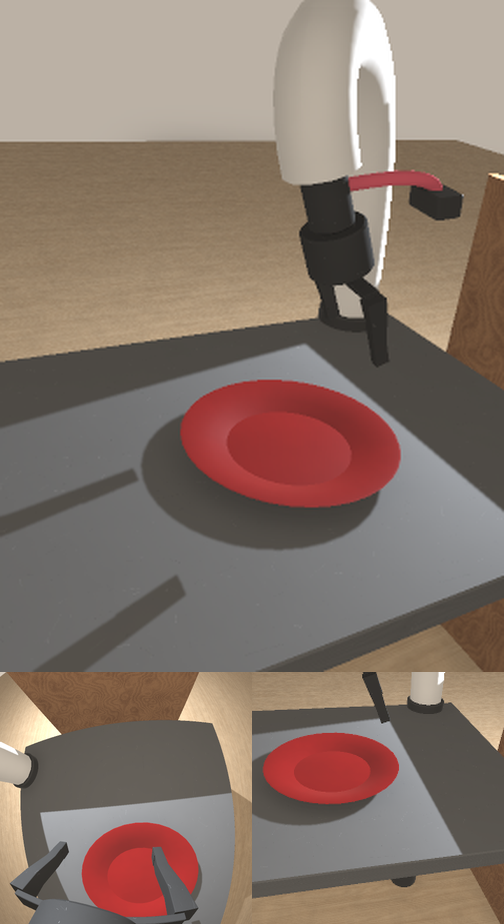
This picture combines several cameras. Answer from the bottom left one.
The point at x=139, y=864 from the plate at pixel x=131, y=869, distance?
1.7 centimetres.
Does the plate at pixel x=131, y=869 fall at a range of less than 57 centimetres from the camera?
Yes.
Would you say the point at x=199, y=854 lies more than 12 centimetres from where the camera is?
Yes.
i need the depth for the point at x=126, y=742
26.4 centimetres.
